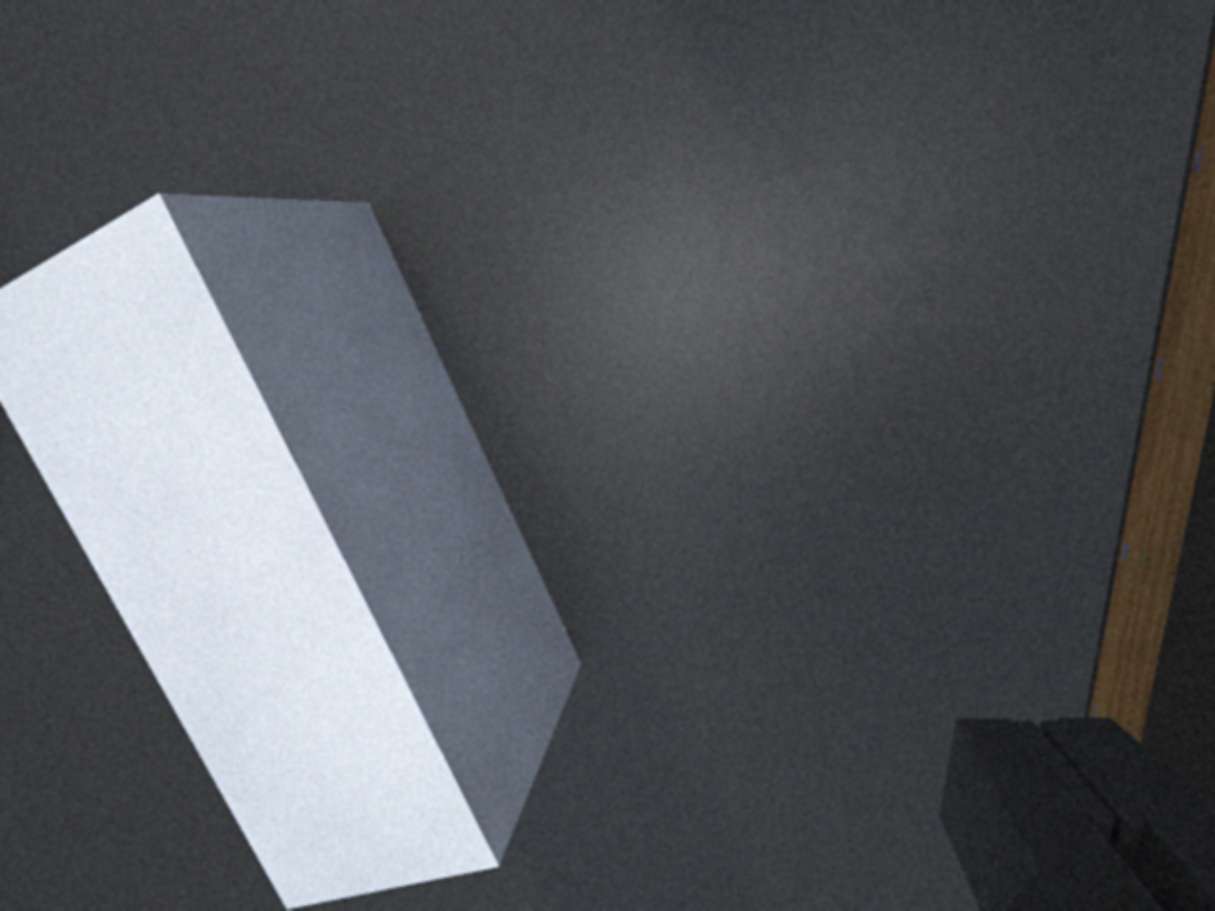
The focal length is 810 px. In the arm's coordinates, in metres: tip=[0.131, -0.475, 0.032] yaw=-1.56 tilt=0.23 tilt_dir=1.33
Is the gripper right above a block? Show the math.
Block: at (291, 528)
Spot straight below the gripper: (875, 456)
Offset right in the picture: about -0.110 m
Offset up in the picture: about 0.003 m
Picture right, in the arm's axes = (cos(yaw), sin(yaw)) = (cos(-1.56), sin(-1.56)) = (0.011, -1.000)
Picture up, in the arm's axes = (-sin(yaw), cos(yaw)) = (1.000, 0.011)
Move = offset right * picture right + offset up * picture up = -0.110 * (0.011, -1.000) + 0.003 * (1.000, 0.011) = (0.002, 0.110) m
Target = tip + move = (0.131, -0.475) + (0.002, 0.110) = (0.133, -0.365) m
Length of the move = sqrt(0.002^2 + 0.110^2) = 0.110 m
Lined up (within 0.02 m)? 0.110 >= 0.02, so no
